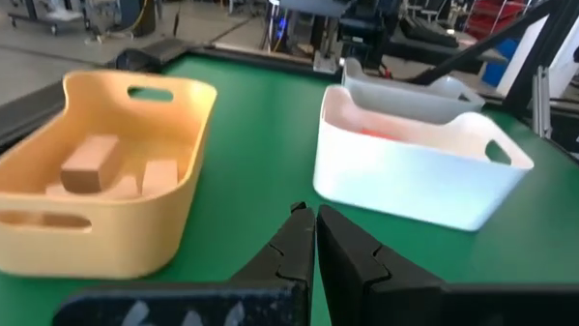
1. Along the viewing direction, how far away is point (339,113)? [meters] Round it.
0.42
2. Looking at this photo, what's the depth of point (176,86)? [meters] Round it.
0.34
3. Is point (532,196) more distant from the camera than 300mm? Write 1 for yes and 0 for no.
1
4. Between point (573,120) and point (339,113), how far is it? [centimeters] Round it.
62
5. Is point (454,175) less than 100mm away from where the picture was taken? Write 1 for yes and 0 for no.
0
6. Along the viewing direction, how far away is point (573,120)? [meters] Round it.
0.68
